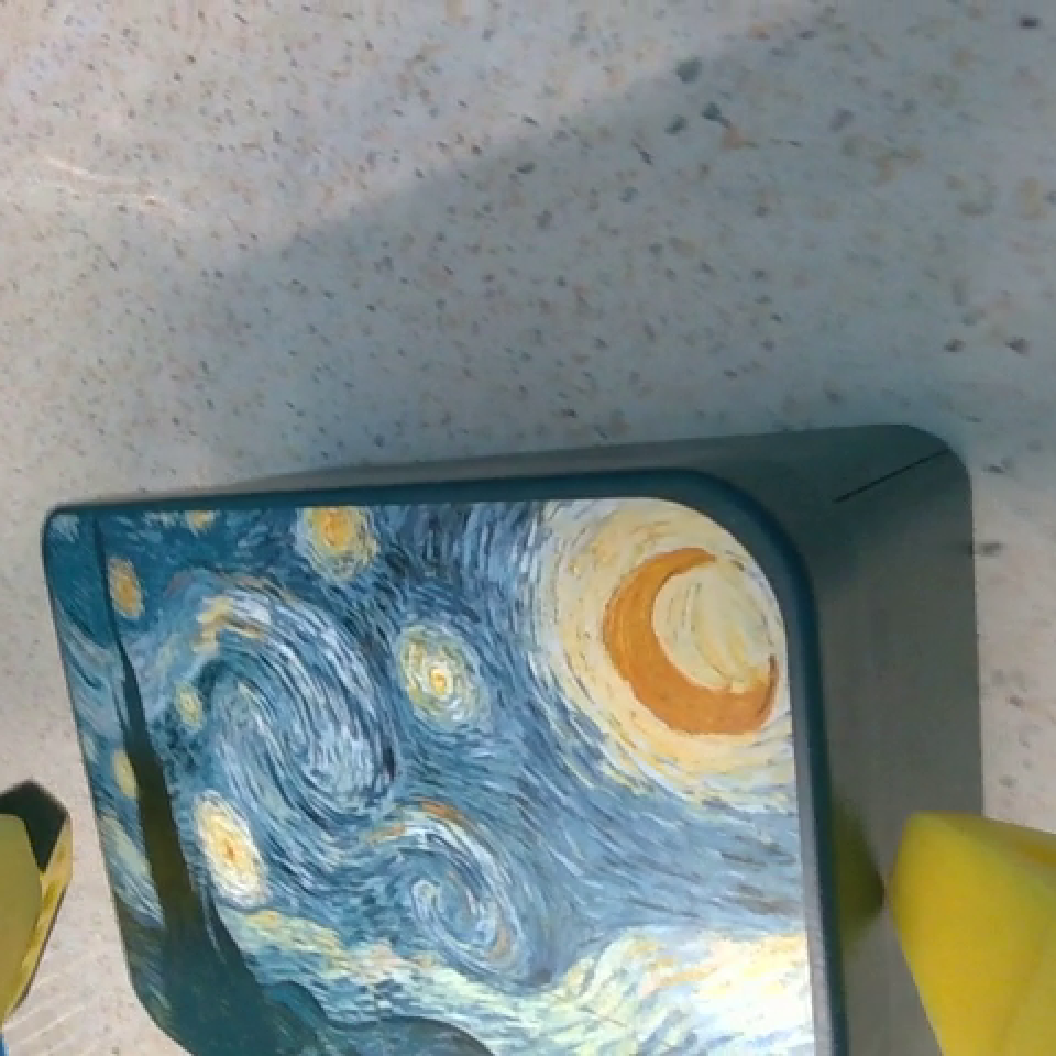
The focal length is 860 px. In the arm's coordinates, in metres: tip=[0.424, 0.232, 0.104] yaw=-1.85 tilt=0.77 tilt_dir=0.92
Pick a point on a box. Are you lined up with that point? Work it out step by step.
Box: at (445, 749)
Going straight down, the gripper lands at: (552, 798)
Gap right in the picture ≈ -0.017 m
Gap up in the picture ≈ 0.001 m
Picture right, in the arm's axes = (cos(yaw), sin(yaw)) = (cos(-1.85), sin(-1.85)) = (-0.276, -0.961)
Picture up, in the arm's axes = (-sin(yaw), cos(yaw)) = (0.961, -0.276)
Move = gap right × picture right + gap up × picture up = -0.017 × (-0.276, -0.961) + 0.001 × (0.961, -0.276) = (0.006, 0.016) m
Goal = tip + move = (0.424, 0.232) + (0.006, 0.016) = (0.430, 0.248) m
Distance to move = √(0.006² + 0.016²) = 0.017 m
Lined up (within 0.02 m)? 0.017 < 0.02, so yes
